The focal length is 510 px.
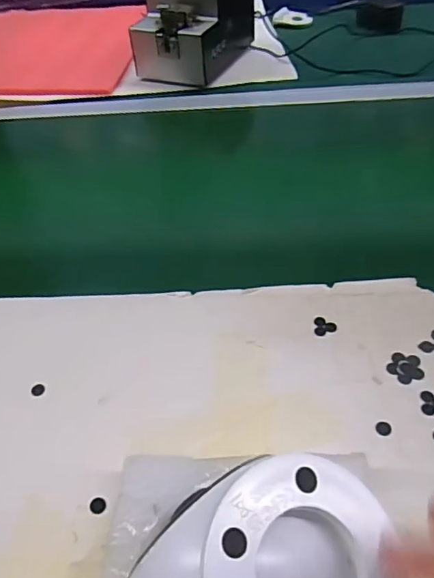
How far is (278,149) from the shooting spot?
1.40 metres

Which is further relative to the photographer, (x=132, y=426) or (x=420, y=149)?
(x=420, y=149)

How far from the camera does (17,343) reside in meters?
0.41

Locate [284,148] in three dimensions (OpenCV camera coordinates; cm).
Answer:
(18.6, -38.7, 140.2)

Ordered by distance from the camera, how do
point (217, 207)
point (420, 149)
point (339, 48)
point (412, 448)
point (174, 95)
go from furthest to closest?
point (217, 207)
point (420, 149)
point (339, 48)
point (174, 95)
point (412, 448)

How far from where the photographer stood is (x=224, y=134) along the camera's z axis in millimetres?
1382

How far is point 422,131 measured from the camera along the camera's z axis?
1.29 metres

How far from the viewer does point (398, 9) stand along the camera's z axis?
0.88 m

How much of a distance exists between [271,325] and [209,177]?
1.07m

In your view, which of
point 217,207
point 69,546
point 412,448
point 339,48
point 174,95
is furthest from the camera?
point 217,207

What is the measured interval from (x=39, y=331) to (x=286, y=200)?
1158mm

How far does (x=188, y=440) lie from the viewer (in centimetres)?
35.6

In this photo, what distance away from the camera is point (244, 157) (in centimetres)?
141.4

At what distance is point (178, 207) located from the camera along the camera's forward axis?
1.48 m

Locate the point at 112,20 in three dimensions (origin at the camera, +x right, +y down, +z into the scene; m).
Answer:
(-0.209, -0.539, 1.001)

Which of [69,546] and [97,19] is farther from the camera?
[97,19]

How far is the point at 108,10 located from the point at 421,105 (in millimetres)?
773

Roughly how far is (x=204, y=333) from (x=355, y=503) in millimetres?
220

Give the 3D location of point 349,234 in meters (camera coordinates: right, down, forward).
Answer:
(0.383, -0.158, 1.485)

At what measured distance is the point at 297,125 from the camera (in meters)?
1.36

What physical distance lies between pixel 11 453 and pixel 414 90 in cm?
75.9

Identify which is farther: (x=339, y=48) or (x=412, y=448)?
(x=339, y=48)

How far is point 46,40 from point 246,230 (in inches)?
30.61
